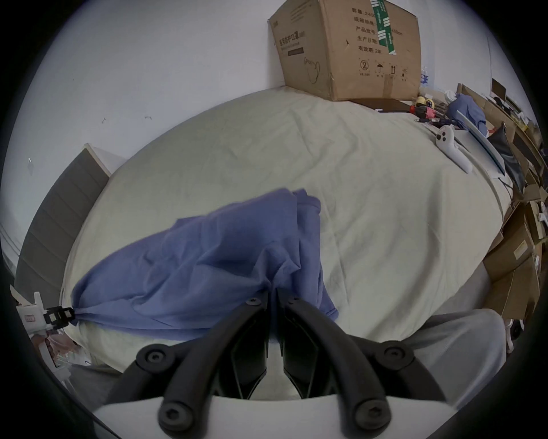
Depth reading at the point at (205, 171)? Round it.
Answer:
0.32 m
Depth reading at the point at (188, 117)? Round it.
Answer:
0.84 m
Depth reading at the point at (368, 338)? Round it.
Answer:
0.11 m
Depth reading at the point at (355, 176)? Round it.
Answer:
0.22 m
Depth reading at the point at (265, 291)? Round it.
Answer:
0.10 m
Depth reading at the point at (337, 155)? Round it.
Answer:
0.26 m
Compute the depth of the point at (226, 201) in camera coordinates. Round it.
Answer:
0.25 m
